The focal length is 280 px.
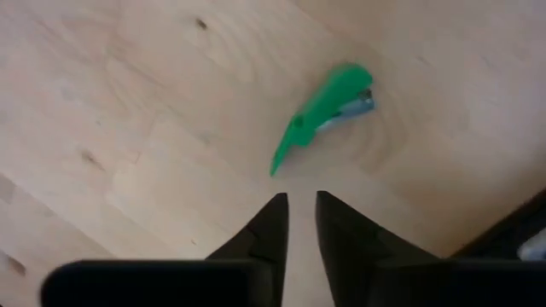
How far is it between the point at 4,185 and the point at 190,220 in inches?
7.05

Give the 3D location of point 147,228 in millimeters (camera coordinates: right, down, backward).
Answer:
(-98, 56, -211)

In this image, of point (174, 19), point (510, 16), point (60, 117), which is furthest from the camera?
point (60, 117)

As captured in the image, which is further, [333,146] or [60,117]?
[60,117]

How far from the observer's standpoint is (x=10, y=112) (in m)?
0.21

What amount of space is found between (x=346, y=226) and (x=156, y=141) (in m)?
0.15

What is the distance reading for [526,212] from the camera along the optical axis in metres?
0.13

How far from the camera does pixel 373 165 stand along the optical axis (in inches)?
5.92

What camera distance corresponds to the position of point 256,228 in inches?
2.89

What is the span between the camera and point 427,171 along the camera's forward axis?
14.4cm

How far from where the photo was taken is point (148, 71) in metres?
0.17

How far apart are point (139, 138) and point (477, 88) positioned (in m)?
0.19

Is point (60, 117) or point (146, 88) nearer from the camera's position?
point (146, 88)

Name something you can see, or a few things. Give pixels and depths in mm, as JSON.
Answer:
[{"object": "green stapler", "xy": [322, 114], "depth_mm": 144}]

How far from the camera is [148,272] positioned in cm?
3.5

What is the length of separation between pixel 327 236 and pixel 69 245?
0.26 metres

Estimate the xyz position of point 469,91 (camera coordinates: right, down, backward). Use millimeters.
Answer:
(91, -30, -127)

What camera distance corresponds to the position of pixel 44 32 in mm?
175
